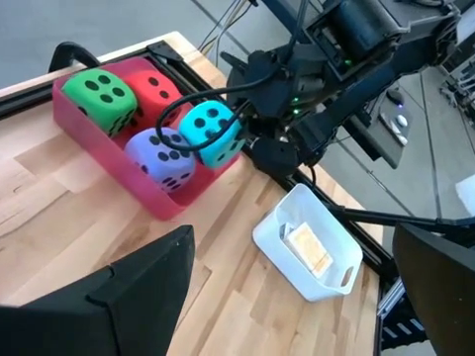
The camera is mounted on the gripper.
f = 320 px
how far from the purple die seen at (162, 161) are the gripper tips right now
Answer: Around 381 mm to the purple die seen at (162, 161).
Where along the depth axis is the green die seen at (97, 96), counting from the camera?
Answer: About 442 mm from the camera.
Is the green die seen at (97, 96) higher or lower than the gripper's aim point in the wrist camera, and by what distance?
Answer: The green die seen at (97, 96) is 15 mm up.
Where does the green die seen at (97, 96) sit laterally compared with the fingertips?
Answer: Should be 247 mm left.
